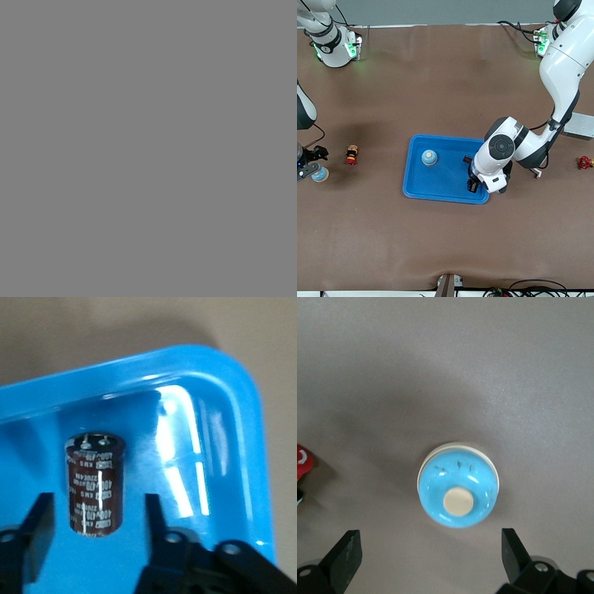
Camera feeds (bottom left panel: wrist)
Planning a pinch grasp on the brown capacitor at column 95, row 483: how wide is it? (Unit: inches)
Roughly 1.0 inches.
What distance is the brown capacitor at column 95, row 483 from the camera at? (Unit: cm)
Around 14.4 centimetres.
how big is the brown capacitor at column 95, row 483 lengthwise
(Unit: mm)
49 millimetres or so.
